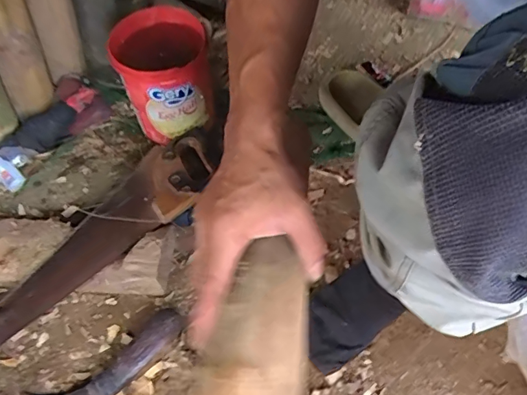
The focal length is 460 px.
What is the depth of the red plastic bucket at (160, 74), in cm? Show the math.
Edge pixels: (139, 9), (196, 127)
Real span ~ 20.6 cm
Span in the image = sqrt((196 - 139)**2 + (127 - 9)**2) = 131 px
Distance = focal length * real span / span in the image = 460 * 20.6 / 131 = 72.3 cm
